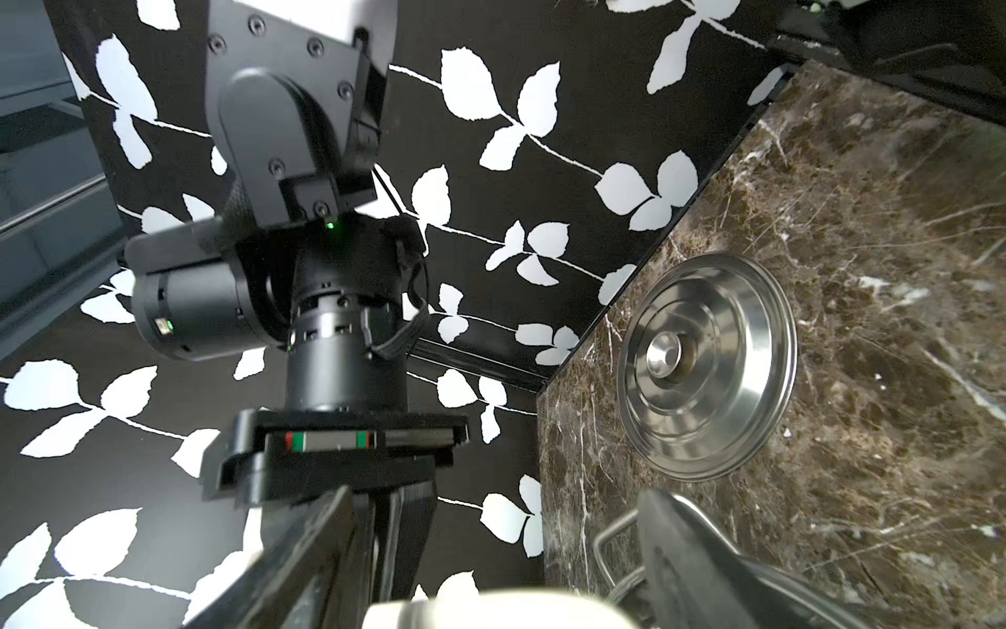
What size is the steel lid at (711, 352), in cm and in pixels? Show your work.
Actual span: about 25.3 cm
Opposite edges: (669, 475), (745, 258)
Span in pixels = sqrt((745 - 669)^2 + (475 - 258)^2) = 230 px
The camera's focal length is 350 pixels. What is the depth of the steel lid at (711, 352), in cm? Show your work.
Distance = focal length * actual span / span in pixels = 350 * 25.3 / 230 = 38.5 cm
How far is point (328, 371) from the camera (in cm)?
15.3
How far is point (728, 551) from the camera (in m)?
0.069
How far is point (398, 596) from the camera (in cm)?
13.6
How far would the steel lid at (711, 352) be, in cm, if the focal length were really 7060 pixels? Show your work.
Distance = focal length * actual span / span in pixels = 7060 * 25.3 / 230 = 776.6 cm
